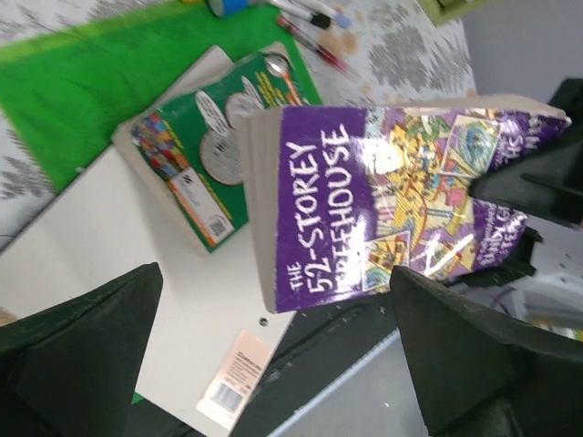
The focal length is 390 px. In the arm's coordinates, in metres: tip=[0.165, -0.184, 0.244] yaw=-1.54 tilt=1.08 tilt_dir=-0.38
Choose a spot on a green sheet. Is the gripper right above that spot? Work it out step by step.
Green sheet: at (77, 77)
Going straight down, the gripper lands at: (116, 258)
Offset right in the image ~ -0.032 m
Offset up in the image ~ 0.152 m
Image right, in the arm's axes = (cos(yaw), sin(yaw)) = (cos(-1.54), sin(-1.54)) = (0.031, -1.000)
Image up, in the arm's axes = (-sin(yaw), cos(yaw)) = (1.000, 0.031)
Move = offset right * image right + offset up * image up = -0.032 * (0.031, -1.000) + 0.152 * (1.000, 0.031) = (0.151, 0.037) m
New position = tip + move = (0.165, -0.184) + (0.151, 0.037) = (0.316, -0.147) m
Distance to move = sqrt(0.151**2 + 0.037**2) = 0.155 m
Lined up (within 0.02 m)? 0.155 >= 0.02, so no
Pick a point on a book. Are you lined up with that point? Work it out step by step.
Book: at (359, 173)
Going straight down, the gripper lands at: (116, 258)
Offset right in the image ~ 0.091 m
Offset up in the image ~ 0.055 m
Image right, in the arm's axes = (cos(yaw), sin(yaw)) = (cos(-1.54), sin(-1.54)) = (0.031, -1.000)
Image up, in the arm's axes = (-sin(yaw), cos(yaw)) = (1.000, 0.031)
Move = offset right * image right + offset up * image up = 0.091 * (0.031, -1.000) + 0.055 * (1.000, 0.031) = (0.058, -0.089) m
New position = tip + move = (0.165, -0.184) + (0.058, -0.089) = (0.223, -0.273) m
Distance to move = sqrt(0.058**2 + (-0.089)**2) = 0.106 m
Lined up (within 0.02 m)? 0.106 >= 0.02, so no
